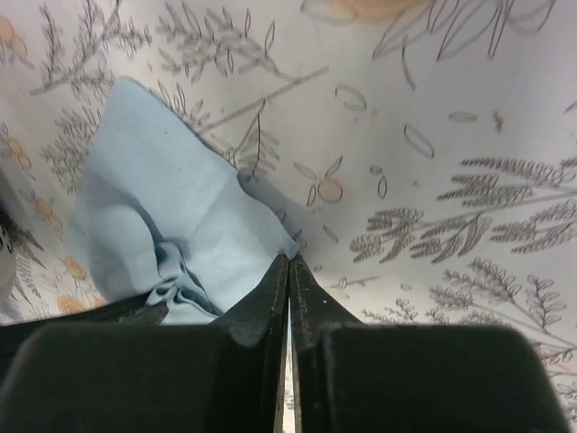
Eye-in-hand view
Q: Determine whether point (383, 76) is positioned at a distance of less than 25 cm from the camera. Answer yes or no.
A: yes
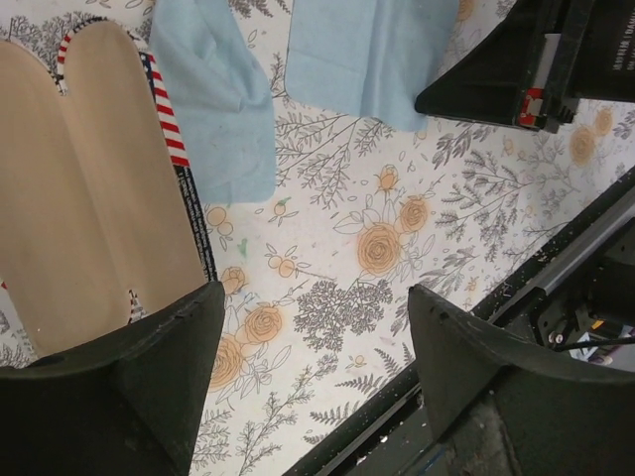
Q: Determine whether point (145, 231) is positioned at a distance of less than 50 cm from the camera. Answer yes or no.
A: yes
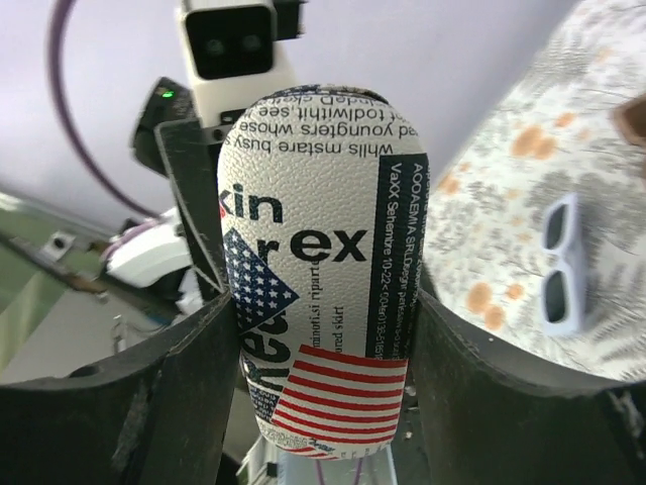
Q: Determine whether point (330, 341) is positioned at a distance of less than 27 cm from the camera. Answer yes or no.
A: yes
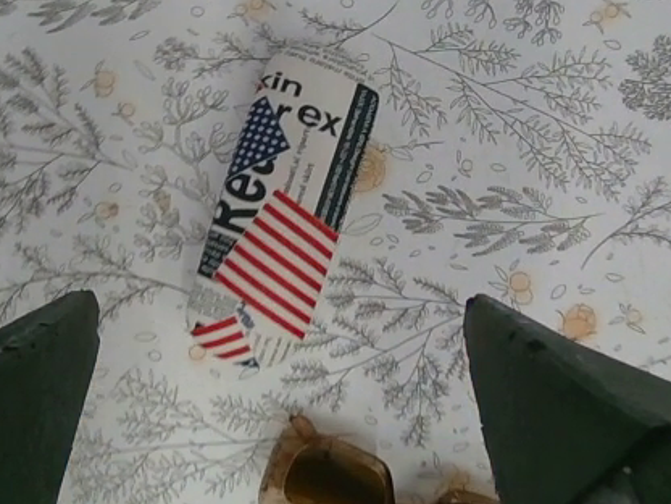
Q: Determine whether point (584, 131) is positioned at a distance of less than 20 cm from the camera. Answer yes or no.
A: no
